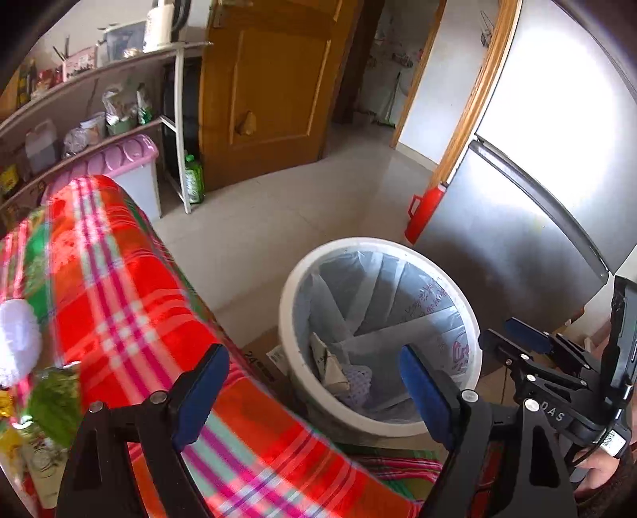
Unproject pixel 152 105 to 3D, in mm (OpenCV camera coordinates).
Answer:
(-746, -790, 714)

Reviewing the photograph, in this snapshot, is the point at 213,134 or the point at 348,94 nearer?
the point at 213,134

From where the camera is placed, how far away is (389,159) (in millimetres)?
1879

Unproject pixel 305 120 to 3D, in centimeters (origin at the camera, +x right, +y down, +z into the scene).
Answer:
(-6.0, -87.6, 115.2)

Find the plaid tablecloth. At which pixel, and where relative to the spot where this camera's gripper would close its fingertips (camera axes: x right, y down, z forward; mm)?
(120, 303), offset (-150, -16, 12)

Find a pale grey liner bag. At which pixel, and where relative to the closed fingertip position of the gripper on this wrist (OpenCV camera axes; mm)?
[398,303], offset (130, 5, 238)

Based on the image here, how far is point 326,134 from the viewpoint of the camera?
1.375m

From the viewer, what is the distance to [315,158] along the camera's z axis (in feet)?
4.711

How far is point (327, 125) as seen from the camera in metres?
1.313

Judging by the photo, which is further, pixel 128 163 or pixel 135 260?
pixel 128 163

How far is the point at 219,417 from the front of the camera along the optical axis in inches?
4.68

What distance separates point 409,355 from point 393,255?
0.795 feet

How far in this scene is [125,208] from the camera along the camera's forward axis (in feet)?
0.730

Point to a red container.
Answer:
(426, 211)

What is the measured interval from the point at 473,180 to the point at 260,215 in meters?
0.856

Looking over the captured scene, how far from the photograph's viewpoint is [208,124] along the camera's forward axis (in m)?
0.815

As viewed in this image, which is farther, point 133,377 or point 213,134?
point 213,134

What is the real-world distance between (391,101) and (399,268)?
3.620m

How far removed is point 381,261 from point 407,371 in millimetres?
244

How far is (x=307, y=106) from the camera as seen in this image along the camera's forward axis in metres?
1.093
